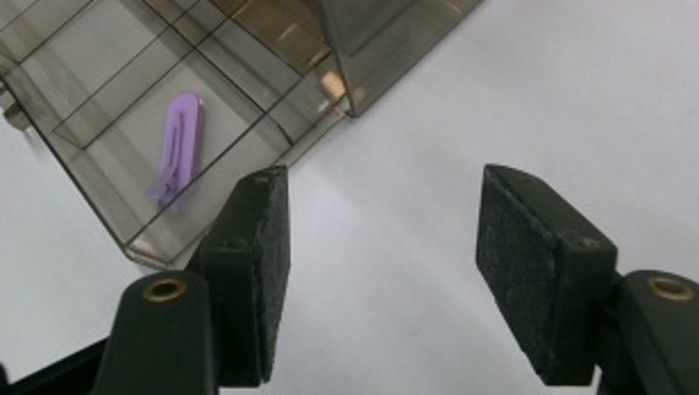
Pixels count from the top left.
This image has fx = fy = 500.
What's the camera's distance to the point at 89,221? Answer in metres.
0.197 metres or so.

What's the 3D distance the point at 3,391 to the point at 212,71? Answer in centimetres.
I get 17.6 centimetres.

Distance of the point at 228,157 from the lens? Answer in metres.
Approximately 0.179 metres.

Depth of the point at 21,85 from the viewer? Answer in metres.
Approximately 0.212 metres.

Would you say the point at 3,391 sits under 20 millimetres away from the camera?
No.

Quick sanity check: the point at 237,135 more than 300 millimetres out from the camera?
No.

